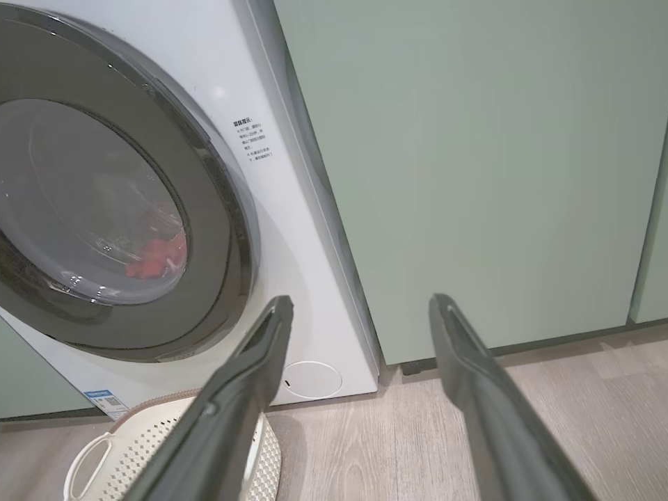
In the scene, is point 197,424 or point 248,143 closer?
point 197,424

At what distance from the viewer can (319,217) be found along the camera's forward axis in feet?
1.581

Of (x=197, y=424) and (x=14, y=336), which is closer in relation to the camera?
(x=197, y=424)

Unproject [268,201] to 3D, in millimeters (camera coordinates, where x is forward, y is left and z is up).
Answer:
(465, 86, 64)

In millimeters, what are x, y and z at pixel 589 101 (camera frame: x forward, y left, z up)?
(387, -300, 177)

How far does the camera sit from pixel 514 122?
0.406m

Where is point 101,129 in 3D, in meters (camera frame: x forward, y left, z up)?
(0.461, 0.297, 0.154)

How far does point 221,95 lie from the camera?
40.7 cm

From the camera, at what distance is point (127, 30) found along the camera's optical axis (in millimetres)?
386

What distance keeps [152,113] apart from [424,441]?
24.75 inches

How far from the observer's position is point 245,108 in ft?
1.351

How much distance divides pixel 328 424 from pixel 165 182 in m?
0.521

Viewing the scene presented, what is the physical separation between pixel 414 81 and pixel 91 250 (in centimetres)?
58.8

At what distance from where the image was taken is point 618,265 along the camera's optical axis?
1.594ft

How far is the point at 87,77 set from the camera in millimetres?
389

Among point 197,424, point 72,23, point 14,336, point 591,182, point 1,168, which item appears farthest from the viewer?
point 14,336

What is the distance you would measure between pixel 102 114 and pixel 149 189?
12.8 cm

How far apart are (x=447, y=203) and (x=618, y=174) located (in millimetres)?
226

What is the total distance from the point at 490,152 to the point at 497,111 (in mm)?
48

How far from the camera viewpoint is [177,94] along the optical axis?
0.416m

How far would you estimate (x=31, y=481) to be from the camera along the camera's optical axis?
765 mm

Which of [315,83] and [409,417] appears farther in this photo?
[409,417]

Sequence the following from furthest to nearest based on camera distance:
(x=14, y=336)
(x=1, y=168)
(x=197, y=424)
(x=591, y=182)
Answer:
1. (x=14, y=336)
2. (x=1, y=168)
3. (x=591, y=182)
4. (x=197, y=424)
